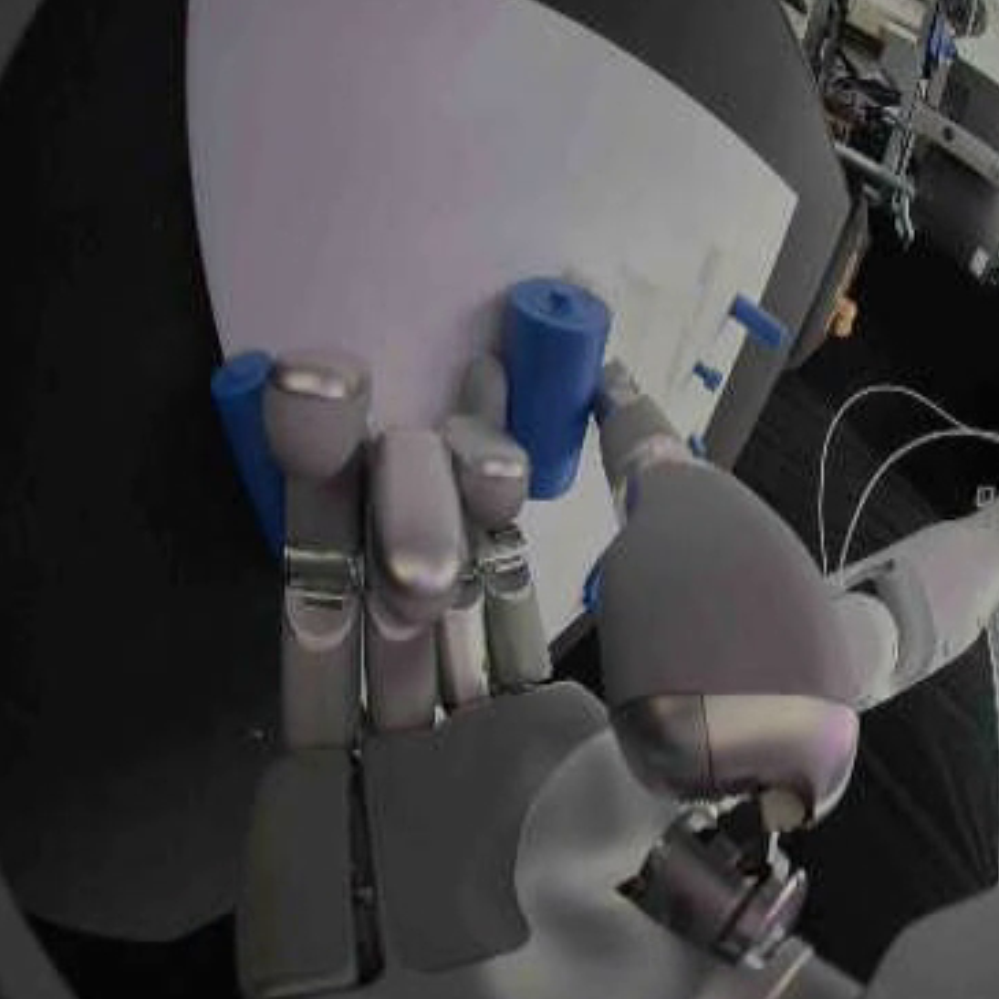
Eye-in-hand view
From this vantage point, how far off is the blue cylinder seen at (554, 332)?
[1] 10.4 cm
[2] 20.2 cm
[3] 76.3 cm
[4] 39.3 cm
=> 1
Ignore everything else; how wide is the blue cylinder seen at (554, 332)?
[1] 25.0 cm
[2] 5.8 cm
[3] 12.0 cm
[4] 2.8 cm
=> 4
